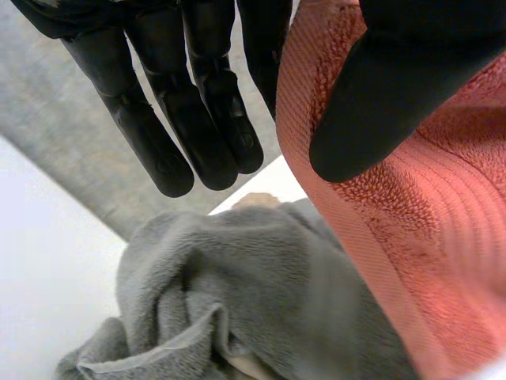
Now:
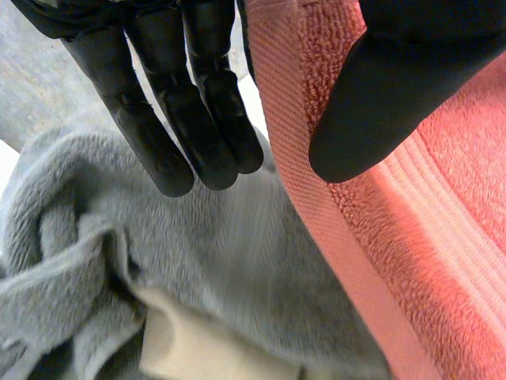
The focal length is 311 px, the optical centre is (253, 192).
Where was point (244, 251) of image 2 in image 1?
[327, 324]
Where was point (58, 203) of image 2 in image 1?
[173, 284]
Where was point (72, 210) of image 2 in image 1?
[181, 288]
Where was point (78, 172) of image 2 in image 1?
[190, 259]
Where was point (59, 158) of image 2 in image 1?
[178, 249]
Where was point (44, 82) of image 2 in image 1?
[121, 160]
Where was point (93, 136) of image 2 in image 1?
[204, 231]
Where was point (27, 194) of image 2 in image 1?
[152, 278]
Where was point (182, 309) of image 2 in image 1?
[277, 378]
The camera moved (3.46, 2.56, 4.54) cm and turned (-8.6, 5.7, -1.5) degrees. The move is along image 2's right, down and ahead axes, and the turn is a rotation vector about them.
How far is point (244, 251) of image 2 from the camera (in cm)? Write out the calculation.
Same point in image 1: (327, 324)
Lens distortion: small
With the camera's turn undone = (327, 324) rotated by (8.6, -5.7, 1.5) degrees = (289, 271)
Parallax in x = 289 - 244 = 45 px
Pixels from centre = 289 - 253 = 36 px
Depth = (focal length * move right - pixels from centre * move ahead) / parallax = (311 * 3.46 - 36 * 4.54) / 45 = (1076.06 - 163.44) / 45 = 912.62 / 45 = 20.3 cm
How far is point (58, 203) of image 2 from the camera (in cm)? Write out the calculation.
Same point in image 1: (173, 284)
Lens distortion: small
With the camera's turn undone = (173, 284) rotated by (8.6, -5.7, 1.5) degrees = (140, 235)
Parallax in x = 140 - 58 = 82 px
Pixels from centre = 140 - 253 = -113 px
Depth = (focal length * move right - pixels from centre * move ahead) / parallax = (311 * 3.46 - (-113) * 4.54) / 82 = (1076.06 - (-513.02)) / 82 = 1589.08 / 82 = 19.4 cm
